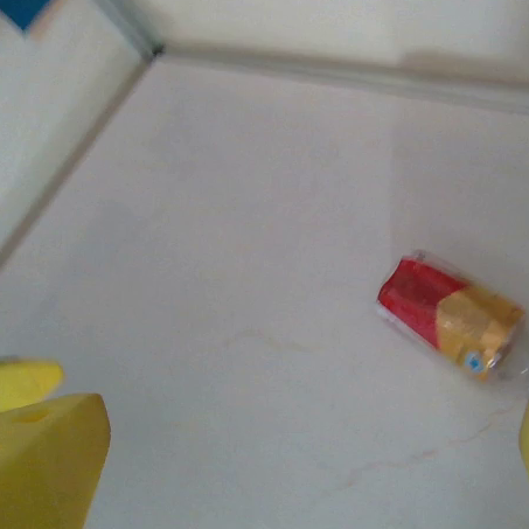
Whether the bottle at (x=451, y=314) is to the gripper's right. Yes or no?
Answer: Yes
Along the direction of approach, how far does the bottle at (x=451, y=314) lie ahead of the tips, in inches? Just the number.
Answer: 7
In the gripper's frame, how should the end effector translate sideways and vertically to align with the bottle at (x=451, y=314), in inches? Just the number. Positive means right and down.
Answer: 4, 4
